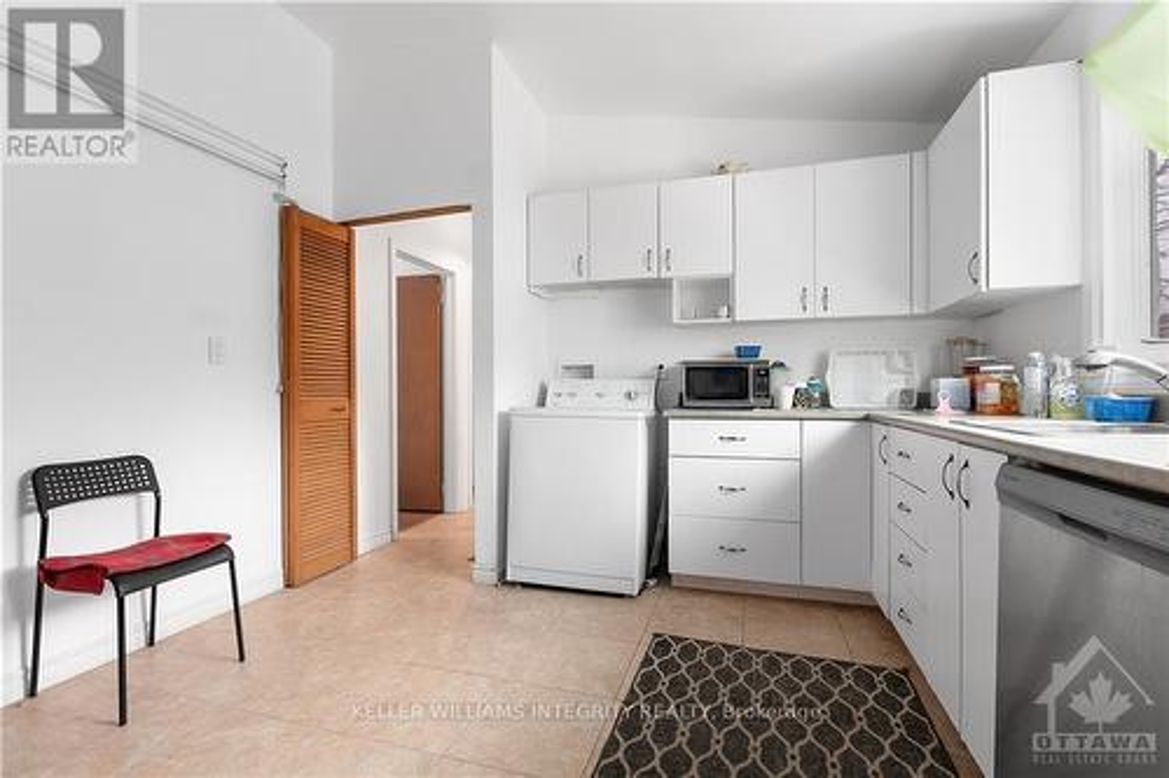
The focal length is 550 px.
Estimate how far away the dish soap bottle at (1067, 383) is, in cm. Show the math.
Edges: (1064, 356), (1064, 419)
Real span ≈ 22.2 cm
Span in pixels = 419 - 356 = 63 px
Distance from the camera = focal length × real span / span in pixels = 550 × 22.2 / 63 = 193.8 cm
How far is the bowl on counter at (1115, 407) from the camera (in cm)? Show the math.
Edges: (1084, 409), (1155, 409)
Real span ≈ 22.2 cm
Span in pixels = 1155 - 1084 = 71 px
Distance from the camera = focal length × real span / span in pixels = 550 × 22.2 / 71 = 172.0 cm
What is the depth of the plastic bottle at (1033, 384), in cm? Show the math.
Edges: (1035, 351), (1033, 417)
Real span ≈ 24.8 cm
Span in pixels = √((1035 - 1033)² + (417 - 351)²) = 66 px
Distance from the camera = focal length × real span / span in pixels = 550 × 24.8 / 66 = 206.7 cm
